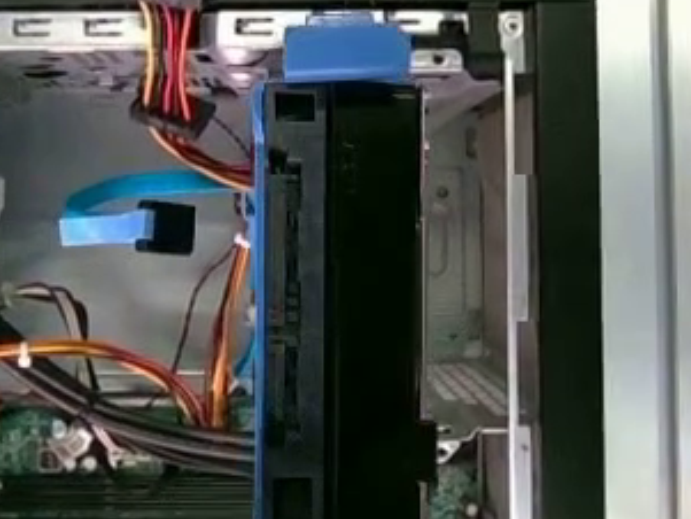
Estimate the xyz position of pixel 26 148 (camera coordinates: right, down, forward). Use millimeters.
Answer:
(-157, -55, 435)

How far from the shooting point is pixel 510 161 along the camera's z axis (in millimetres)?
283

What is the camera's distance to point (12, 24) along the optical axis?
26.9 cm

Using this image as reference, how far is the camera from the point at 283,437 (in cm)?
13.5

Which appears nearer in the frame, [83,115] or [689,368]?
[83,115]

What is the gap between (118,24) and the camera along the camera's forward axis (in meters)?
0.271

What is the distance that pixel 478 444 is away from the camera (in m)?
0.431

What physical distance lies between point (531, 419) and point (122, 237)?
0.442 ft

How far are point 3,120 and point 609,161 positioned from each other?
301mm

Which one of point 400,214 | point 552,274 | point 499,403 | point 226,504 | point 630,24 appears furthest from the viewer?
point 630,24

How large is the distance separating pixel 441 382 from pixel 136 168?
17.9 centimetres

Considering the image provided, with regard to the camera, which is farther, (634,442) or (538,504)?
(634,442)

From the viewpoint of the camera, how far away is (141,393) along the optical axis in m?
0.434

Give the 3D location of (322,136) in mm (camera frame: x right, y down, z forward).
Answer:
(-3, -18, 131)

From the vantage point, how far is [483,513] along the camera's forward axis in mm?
435

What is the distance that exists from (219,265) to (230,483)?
0.102 metres

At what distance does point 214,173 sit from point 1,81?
118 millimetres

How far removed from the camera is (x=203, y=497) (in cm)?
42.6

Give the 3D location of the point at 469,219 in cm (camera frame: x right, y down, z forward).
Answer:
(6.0, -2.0, 44.7)

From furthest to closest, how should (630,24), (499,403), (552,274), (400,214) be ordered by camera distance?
(630,24)
(499,403)
(552,274)
(400,214)

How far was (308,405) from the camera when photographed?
13.5 cm

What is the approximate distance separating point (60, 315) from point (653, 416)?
0.292 metres

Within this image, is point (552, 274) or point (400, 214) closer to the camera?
point (400, 214)
